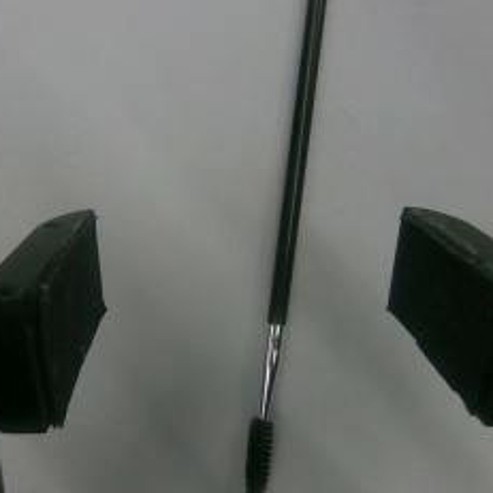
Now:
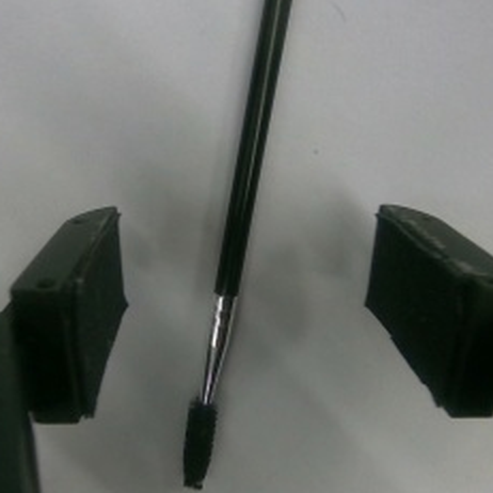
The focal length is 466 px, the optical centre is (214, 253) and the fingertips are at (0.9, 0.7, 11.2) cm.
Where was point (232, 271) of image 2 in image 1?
[282, 300]
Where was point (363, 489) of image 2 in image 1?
out of view
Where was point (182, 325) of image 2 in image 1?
[238, 350]
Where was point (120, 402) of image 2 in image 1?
[177, 423]
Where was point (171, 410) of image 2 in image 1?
[233, 430]
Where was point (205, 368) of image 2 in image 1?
[262, 389]
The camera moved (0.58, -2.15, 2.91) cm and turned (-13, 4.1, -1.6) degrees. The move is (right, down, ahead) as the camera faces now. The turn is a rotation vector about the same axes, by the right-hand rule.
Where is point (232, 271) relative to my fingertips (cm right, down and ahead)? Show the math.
Match in image 1: (282, 300)
Lens distortion: small
Corrected for the turn = (282, 300) rotated by (13, -4.1, 1.6) degrees = (248, 195)
Parallax in y = 195 - 271 = -76 px
Pixels from centre = 195 - 253 = -58 px
Depth = (focal length × move down - pixels from centre × move ahead) / parallax = (466 × (-2.15) - (-58) × 2.91) / (-76) = (-1001.9 - (-168.78)) / (-76) = -833.12 / (-76) = 11.0 cm
Right of the camera = (x - centre x) × depth / focal length = (232 - 214) × 11.0 / 466 = 0.4 cm
Down from the camera = (y - centre y) × depth / focal length = (271 - 253) × 11.0 / 466 = 0.4 cm
From the fingertips = (right, down, depth) - fingertips = (0.4, 0.4, 11.0) - (0.9, 0.7, 11.2) = (-0.5, -0.3, -0.2) cm
Is that point where the fingertips would close? yes
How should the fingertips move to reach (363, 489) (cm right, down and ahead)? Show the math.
Match in image 1: out of view, so can't triangulate
Estimated depth ≈ 13.3 cm
Right of the camera = (x - centre x) × depth / focal length = (363 - 214) × 13.3 / 466 = 4.3 cm
Down from the camera = (y - centre y) × depth / focal length = (489 - 253) × 13.3 / 466 = 6.7 cm
From the fingertips = (right, down, depth) - fingertips = (4.3, 6.7, 13.3) - (0.9, 0.7, 11.2) = (3.4, 6.0, 2.1) cm
Is that point where the fingertips would close? no
